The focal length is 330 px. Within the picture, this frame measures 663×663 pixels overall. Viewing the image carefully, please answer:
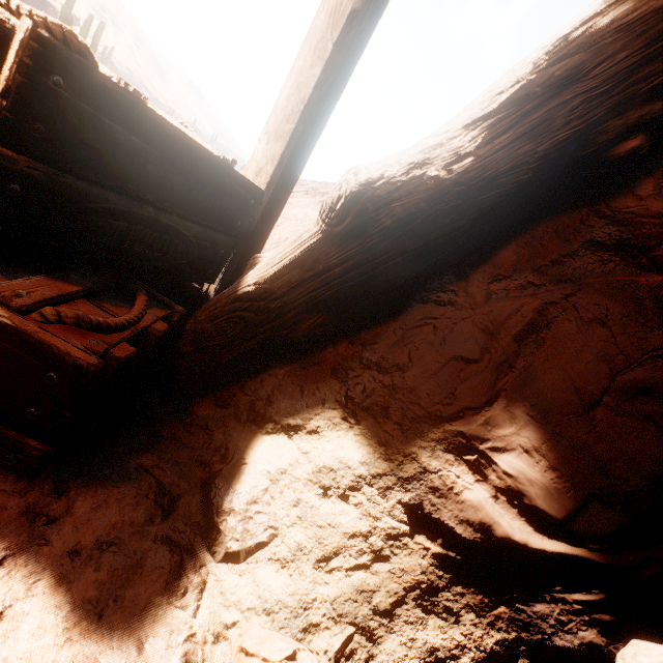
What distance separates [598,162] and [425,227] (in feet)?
1.79

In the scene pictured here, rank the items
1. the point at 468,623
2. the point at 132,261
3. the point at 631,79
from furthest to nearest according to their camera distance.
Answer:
the point at 132,261 → the point at 468,623 → the point at 631,79

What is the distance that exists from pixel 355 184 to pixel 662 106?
2.89 ft

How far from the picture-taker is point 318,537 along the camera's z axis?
3.54ft

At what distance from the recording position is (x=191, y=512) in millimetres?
1192

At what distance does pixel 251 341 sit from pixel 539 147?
49.7 inches

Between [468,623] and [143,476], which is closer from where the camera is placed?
[468,623]

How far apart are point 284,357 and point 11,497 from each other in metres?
1.01

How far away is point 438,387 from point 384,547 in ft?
1.78

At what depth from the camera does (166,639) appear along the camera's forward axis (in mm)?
891

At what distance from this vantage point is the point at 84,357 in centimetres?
89

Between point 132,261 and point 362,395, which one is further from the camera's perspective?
point 132,261

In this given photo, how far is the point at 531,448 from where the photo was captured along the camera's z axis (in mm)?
1043

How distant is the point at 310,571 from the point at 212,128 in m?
97.3

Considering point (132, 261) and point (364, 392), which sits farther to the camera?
point (132, 261)

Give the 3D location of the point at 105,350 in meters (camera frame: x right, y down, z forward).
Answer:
(-0.68, 0.06, 0.99)

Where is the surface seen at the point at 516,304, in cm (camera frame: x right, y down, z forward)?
(64, -10, 115)

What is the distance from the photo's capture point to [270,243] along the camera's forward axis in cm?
353

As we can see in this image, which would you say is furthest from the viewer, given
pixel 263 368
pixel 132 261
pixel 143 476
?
pixel 263 368

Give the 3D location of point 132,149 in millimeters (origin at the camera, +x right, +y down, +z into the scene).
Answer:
(-652, -594, 1084)

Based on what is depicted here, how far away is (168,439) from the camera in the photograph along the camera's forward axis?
1.40m

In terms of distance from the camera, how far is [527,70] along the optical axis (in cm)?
98

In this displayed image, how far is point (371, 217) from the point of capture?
1.14m
